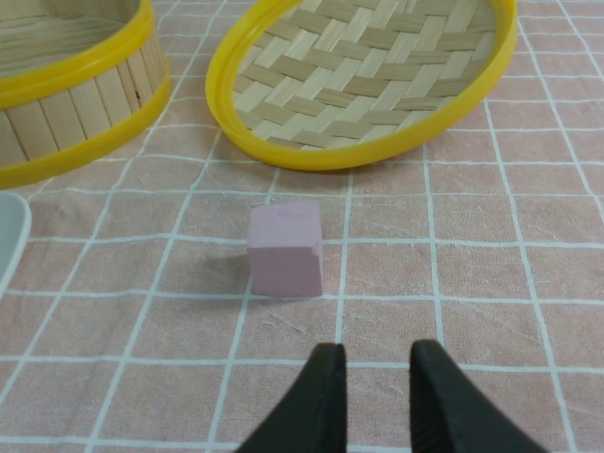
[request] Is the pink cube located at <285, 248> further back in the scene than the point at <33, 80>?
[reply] no
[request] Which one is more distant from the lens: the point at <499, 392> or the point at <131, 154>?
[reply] the point at <131, 154>
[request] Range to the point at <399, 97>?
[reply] about 38.1 cm
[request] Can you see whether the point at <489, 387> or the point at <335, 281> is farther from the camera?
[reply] the point at <335, 281>
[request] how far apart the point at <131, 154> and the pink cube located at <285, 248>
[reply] about 18.0 cm
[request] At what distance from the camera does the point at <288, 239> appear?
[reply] about 27.4 cm
